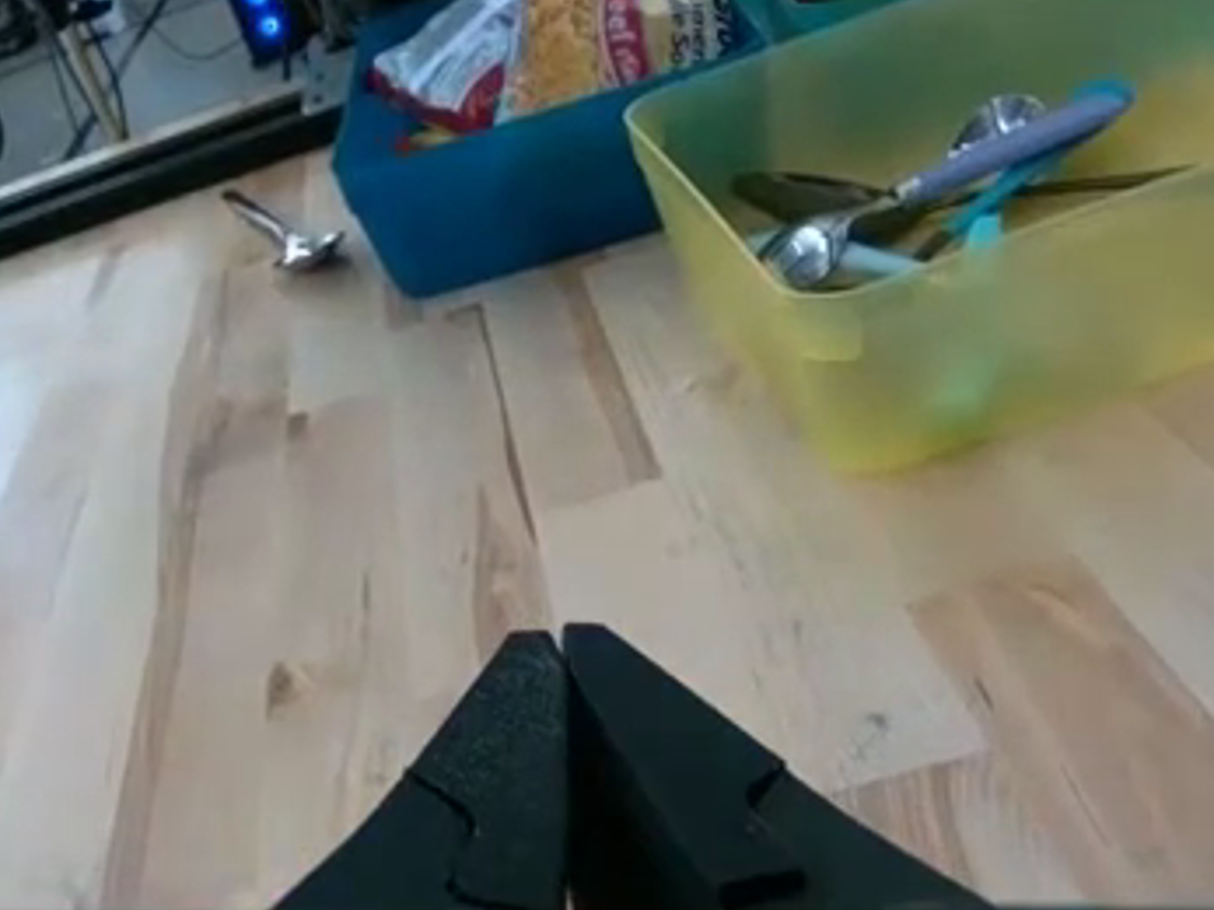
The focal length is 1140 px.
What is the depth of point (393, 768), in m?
0.297
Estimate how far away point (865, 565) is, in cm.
30.1
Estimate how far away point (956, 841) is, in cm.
23.3
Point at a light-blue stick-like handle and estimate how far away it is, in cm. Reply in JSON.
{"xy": [1072, 120], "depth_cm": 39.6}
